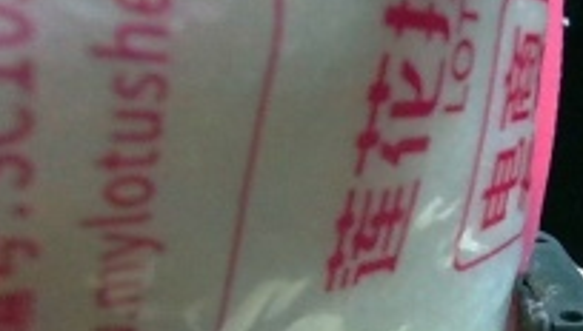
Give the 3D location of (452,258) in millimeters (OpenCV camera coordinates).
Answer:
(18, 10, 68)

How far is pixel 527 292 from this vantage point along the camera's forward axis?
0.252 ft

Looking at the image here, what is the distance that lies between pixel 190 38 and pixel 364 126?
0.055ft

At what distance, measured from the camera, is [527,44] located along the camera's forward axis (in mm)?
62

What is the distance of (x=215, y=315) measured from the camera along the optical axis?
56 mm

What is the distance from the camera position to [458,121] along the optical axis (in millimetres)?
60

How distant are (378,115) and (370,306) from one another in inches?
0.85

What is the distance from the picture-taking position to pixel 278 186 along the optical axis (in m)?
0.053

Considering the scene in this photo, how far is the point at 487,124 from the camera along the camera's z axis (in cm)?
6.3

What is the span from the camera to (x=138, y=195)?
4.8 centimetres

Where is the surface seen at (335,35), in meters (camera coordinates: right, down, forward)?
(0.004, -0.010, 0.049)

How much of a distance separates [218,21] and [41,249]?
0.020 metres

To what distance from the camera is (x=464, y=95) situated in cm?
5.9

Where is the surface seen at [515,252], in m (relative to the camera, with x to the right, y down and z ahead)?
(0.028, 0.011, 0.075)

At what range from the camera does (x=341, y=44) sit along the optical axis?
0.050 m

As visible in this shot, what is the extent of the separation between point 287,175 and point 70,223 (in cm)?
1.7

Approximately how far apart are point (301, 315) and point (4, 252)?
0.026 meters

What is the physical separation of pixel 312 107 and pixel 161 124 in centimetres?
1.2
